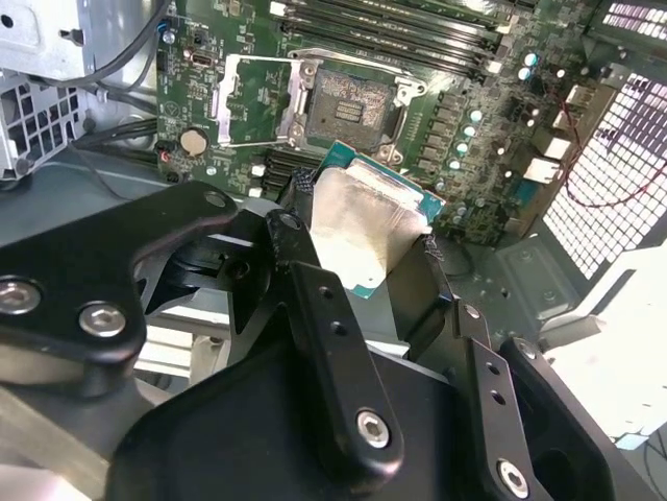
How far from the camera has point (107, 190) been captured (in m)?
0.32

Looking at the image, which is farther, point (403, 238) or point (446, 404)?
point (403, 238)

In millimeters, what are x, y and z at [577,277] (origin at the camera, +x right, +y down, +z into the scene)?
(161, 19, 268)

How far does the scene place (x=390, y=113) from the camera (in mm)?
309

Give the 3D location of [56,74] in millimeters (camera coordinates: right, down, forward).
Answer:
(-150, -95, 223)

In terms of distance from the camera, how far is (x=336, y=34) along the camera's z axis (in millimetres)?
280

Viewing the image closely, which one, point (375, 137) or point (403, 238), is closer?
point (403, 238)

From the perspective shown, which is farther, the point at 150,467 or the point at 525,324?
the point at 525,324

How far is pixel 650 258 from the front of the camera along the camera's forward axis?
8.39 inches

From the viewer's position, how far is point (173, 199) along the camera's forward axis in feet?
0.31

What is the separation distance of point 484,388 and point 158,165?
1.064ft

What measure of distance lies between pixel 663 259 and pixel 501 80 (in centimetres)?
16.0

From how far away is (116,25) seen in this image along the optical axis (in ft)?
0.96

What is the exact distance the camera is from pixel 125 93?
323 millimetres

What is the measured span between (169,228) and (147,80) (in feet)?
0.93

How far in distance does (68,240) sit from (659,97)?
295 mm

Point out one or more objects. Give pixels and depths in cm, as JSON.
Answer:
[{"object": "cpu cover", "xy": [262, 99], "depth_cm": 30.8}]

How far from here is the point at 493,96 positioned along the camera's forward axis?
30.2 cm
